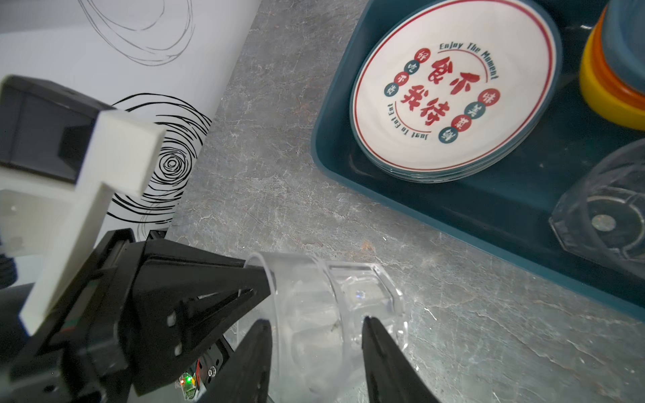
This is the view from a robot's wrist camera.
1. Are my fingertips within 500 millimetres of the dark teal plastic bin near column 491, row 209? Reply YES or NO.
YES
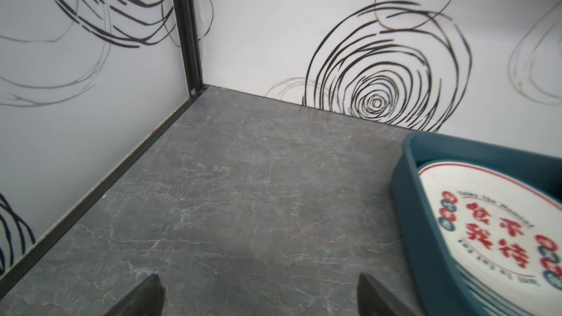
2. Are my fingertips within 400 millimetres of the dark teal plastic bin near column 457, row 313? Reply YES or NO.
YES
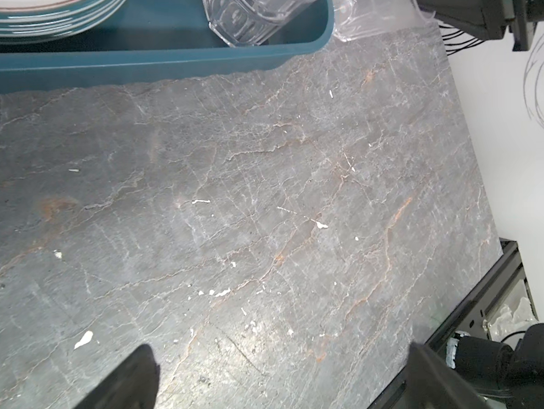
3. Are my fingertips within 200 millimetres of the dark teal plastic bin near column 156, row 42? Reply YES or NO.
NO
